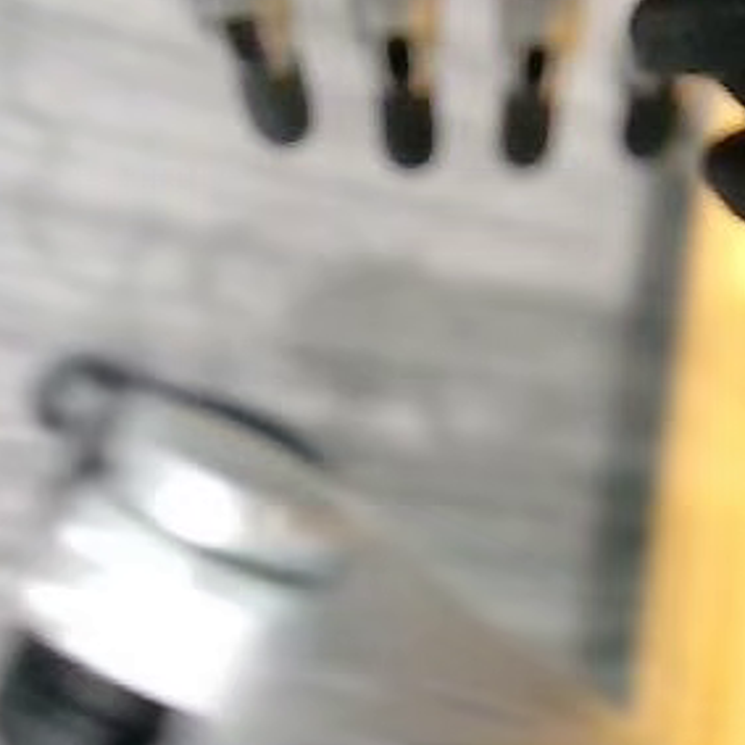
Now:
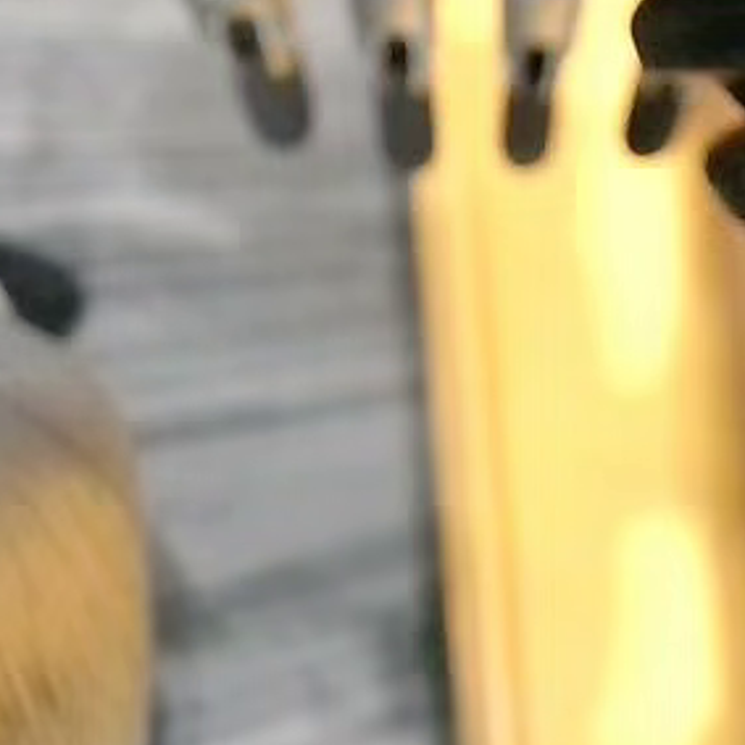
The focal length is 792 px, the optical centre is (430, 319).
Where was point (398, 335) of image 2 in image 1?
[585, 608]
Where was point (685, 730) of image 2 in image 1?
out of view
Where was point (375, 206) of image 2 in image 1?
[590, 475]
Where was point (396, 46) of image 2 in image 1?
on the gripper
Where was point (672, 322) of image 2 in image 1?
out of view
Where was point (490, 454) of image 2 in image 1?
out of view
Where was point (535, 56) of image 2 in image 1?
on the gripper
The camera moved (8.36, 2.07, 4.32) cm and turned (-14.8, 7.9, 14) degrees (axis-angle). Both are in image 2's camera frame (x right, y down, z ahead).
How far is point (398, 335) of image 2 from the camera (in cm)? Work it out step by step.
Match in image 1: (585, 608)
Lens distortion: small
Corrected for the turn = (585, 608) rotated by (14.8, -7.9, -14) degrees = (506, 361)
Shift in x = 506 - 398 = 108 px
Pixels from centre = 506 - 430 = 76 px
Depth = (focal length * move right - pixels from centre * move ahead) / shift = (792 * 8.36 - 76 * 4.32) / 108 = (6621.12 - 328.32) / 108 = 6292.8 / 108 = 58.3 cm
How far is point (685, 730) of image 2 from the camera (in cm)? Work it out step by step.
Match in image 1: out of view, so can't triangulate
Depth by eye ~ 44.5 cm
